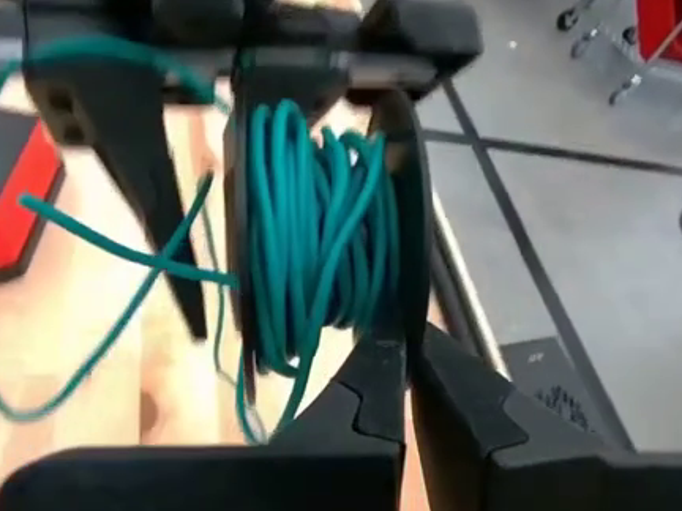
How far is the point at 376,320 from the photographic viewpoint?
0.356 feet

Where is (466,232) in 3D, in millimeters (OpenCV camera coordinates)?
(411, -75, 1656)

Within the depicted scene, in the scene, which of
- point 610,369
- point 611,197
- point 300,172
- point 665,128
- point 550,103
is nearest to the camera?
point 300,172

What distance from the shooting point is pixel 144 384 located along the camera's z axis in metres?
0.316

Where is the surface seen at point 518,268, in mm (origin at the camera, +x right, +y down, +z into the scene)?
(573, 43, 1627)

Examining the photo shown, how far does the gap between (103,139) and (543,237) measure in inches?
71.09

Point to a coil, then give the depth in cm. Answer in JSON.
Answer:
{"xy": [310, 235], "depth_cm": 11.1}

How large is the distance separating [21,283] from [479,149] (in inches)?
73.14

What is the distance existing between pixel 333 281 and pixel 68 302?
0.922 feet

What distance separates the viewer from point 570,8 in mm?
3076

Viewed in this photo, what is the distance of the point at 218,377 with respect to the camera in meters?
0.332

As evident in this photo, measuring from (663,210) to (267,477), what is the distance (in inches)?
99.74

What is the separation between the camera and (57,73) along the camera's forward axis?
0.403ft

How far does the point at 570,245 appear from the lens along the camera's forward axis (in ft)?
5.866

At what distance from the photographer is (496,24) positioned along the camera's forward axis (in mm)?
2778

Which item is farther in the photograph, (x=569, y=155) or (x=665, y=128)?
(x=665, y=128)

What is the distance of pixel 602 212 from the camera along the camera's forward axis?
6.497 ft

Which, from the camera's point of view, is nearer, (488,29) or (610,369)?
(610,369)
